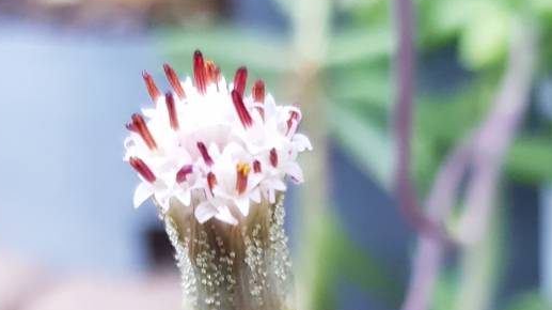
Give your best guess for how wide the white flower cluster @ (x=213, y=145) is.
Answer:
0.013 m
